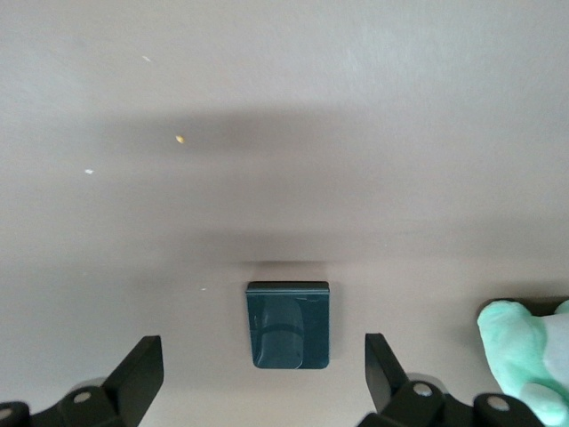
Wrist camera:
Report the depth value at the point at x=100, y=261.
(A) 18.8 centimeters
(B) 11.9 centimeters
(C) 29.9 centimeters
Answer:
(C) 29.9 centimeters
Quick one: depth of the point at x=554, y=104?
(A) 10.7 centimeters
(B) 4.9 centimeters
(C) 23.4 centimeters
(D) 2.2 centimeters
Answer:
(C) 23.4 centimeters
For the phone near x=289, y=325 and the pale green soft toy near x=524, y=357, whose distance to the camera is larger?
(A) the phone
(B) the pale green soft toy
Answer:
(A) the phone
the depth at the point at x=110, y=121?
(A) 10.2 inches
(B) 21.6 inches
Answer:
(A) 10.2 inches
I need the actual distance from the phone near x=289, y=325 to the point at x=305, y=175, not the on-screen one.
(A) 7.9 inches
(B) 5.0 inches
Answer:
(B) 5.0 inches
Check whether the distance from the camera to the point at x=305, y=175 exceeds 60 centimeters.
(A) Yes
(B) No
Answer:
(B) No
